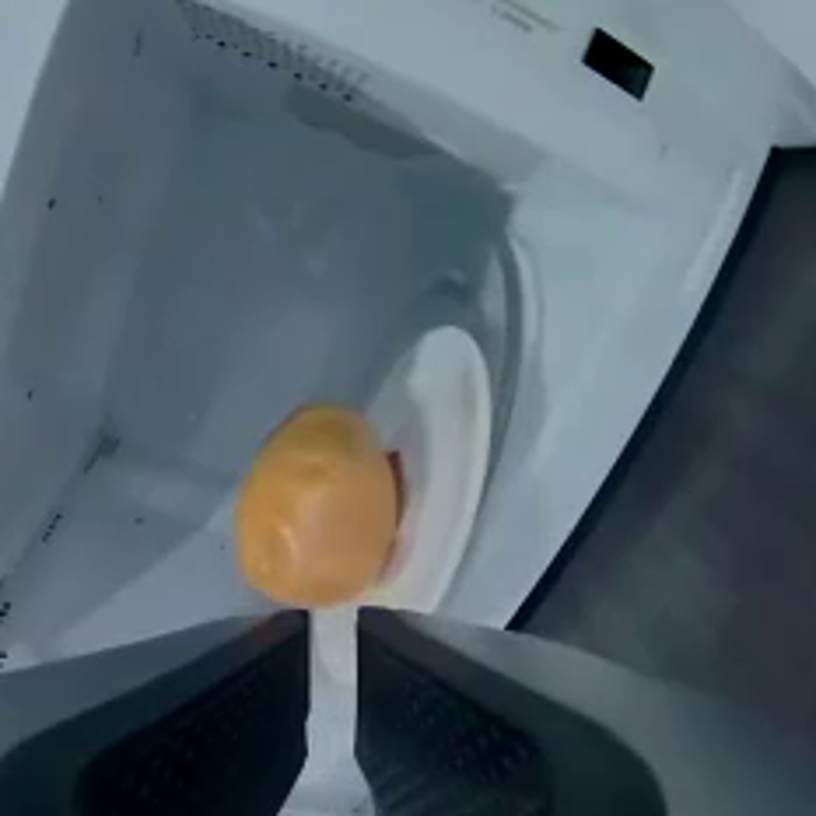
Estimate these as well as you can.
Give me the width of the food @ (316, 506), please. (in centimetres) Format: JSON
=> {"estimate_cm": 7}
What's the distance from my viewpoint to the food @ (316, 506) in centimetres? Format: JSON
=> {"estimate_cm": 19}
